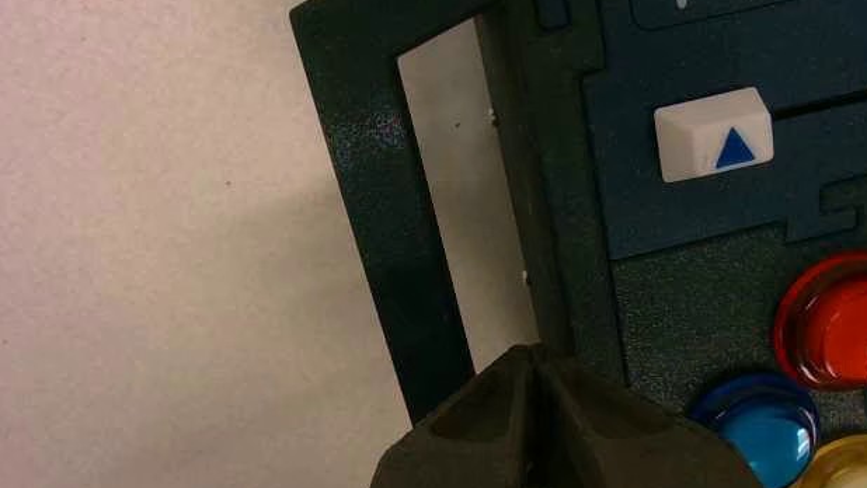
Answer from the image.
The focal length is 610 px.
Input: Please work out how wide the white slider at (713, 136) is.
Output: 14 mm.
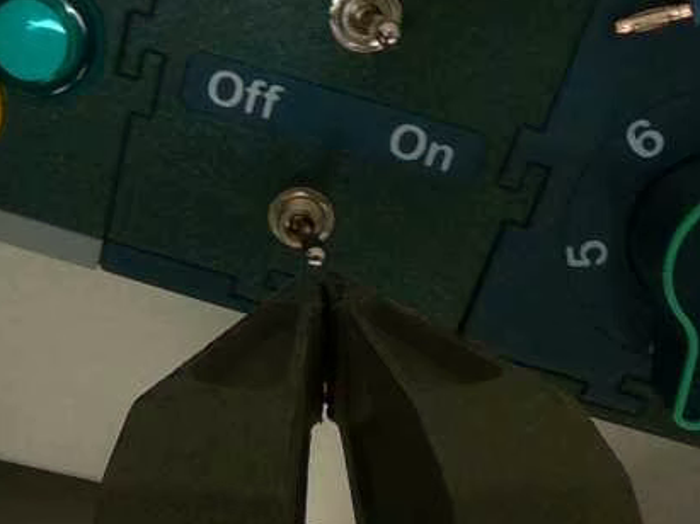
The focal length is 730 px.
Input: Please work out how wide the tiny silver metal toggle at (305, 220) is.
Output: 17 mm.
